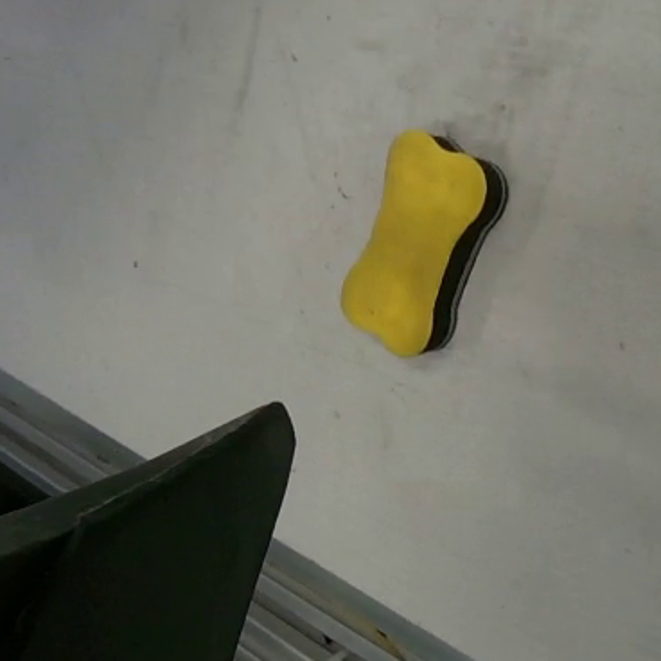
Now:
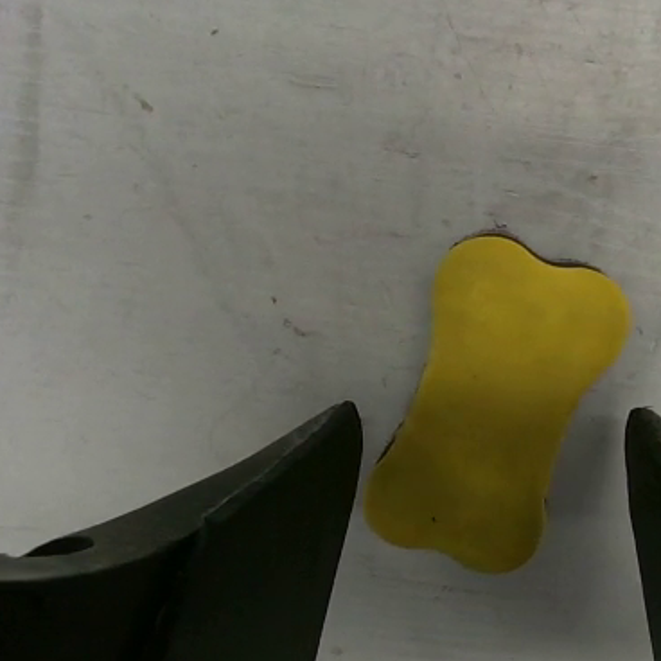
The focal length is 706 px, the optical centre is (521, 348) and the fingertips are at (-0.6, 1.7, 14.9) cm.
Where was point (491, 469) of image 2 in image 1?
[406, 282]
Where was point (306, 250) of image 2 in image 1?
[353, 145]
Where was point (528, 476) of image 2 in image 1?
[425, 291]
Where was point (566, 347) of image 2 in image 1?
[450, 204]
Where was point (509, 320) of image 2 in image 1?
[421, 182]
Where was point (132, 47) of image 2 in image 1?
[293, 27]
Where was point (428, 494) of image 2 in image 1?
[371, 294]
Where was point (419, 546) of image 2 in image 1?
[365, 330]
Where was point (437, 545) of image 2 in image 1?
[373, 331]
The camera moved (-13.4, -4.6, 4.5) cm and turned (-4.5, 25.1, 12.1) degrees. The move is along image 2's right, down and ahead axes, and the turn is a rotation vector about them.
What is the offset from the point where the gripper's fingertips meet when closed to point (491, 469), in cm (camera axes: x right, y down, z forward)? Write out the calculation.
Match in image 1: (406, 282)
Lens distortion: small
Corrected for the turn = (406, 282) rotated by (4.5, -25.1, -12.1) degrees = (16, 275)
Shift in x = 16 - 491 = -475 px
Pixels from centre = 16 - 521 = -505 px
Depth = (focal length · move right - pixels from centre · move ahead) / shift = (706 · (-13.4) - (-505) · 4.5) / (-475) = (-9460.4 - (-2272.5)) / (-475) = -7187.9 / (-475) = 15.1 cm
Right of the camera = (x - centre x) · depth / focal length = (491 - 521) · 15.1 / 706 = -0.6 cm
Down from the camera = (y - centre y) · depth / focal length = (469 - 348) · 15.1 / 706 = 2.6 cm
From the fingertips = (right, down, depth) - fingertips = (-0.6, 2.6, 15.1) - (-0.6, 1.7, 14.9) = (0.0, 0.9, 0.2) cm
Between the fingers? yes
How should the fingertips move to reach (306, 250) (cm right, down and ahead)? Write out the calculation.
Match in image 1: (353, 145)
Lens distortion: small
Corrected for the turn = (353, 145) rotated by (4.5, -25.1, -12.1) degrees = (-114, 111)
Shift in x = -114 - 306 = -420 px
Pixels from centre = -114 - 521 = -635 px
Depth = (focal length · move right - pixels from centre · move ahead) / shift = (706 · (-13.4) - (-635) · 4.5) / (-420) = (-9460.4 - (-2857.5)) / (-420) = -6602.9 / (-420) = 15.7 cm
Right of the camera = (x - centre x) · depth / focal length = (306 - 521) · 15.7 / 706 = -4.8 cm
Down from the camera = (y - centre y) · depth / focal length = (250 - 348) · 15.7 / 706 = -2.2 cm
From the fingertips = (right, down, depth) - fingertips = (-4.8, -2.2, 15.7) - (-0.6, 1.7, 14.9) = (-4.2, -3.9, 0.8) cm
Between the fingers? no
